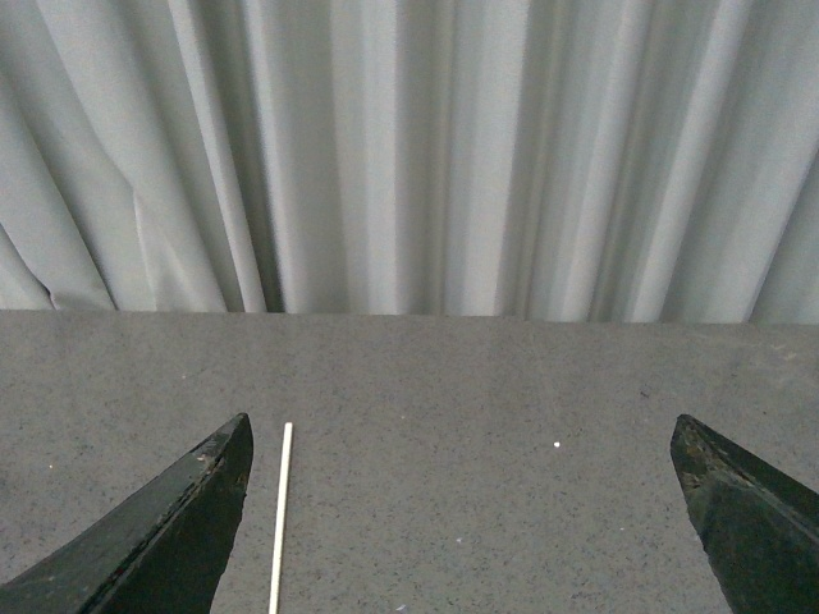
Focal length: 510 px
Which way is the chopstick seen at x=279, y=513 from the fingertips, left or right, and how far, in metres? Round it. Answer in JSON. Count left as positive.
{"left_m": 0.11}
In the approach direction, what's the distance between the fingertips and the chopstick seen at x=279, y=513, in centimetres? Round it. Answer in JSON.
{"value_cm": 20}
